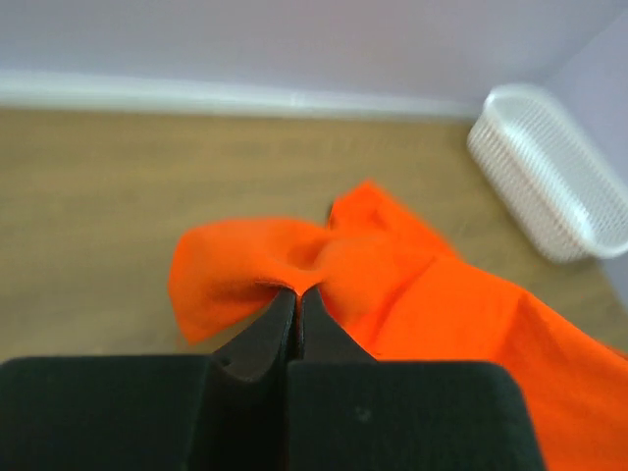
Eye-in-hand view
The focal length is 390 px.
[request] How far away from the viewer does the point at (421, 102) sit? No need to be exact. Spell it out.
[reply] seven hundred forty-eight millimetres
[request] How far is it from the point at (421, 102) over to the point at (365, 172)? No need to be exact. Spell it out.
[reply] two hundred thirty millimetres
[request] What's the z-distance of the point at (471, 145) from the camera? No need to be exact. Spell it out.
[reply] seven hundred forty-six millimetres
[request] How far off is the point at (365, 172) from whoever took this picture? No need to be exact. Spell it out.
[reply] six hundred thirty-four millimetres
[request] Quick one: depth of the point at (264, 179)? No need to be exact. Spell it out.
[reply] five hundred fifty millimetres
[request] Distance between the point at (264, 179) and the point at (204, 152) please
No need to be exact. Spell it out.
[reply] ninety millimetres
[request] Say which is nearer to the lens: the point at (70, 147) or the point at (204, 152).
[reply] the point at (70, 147)
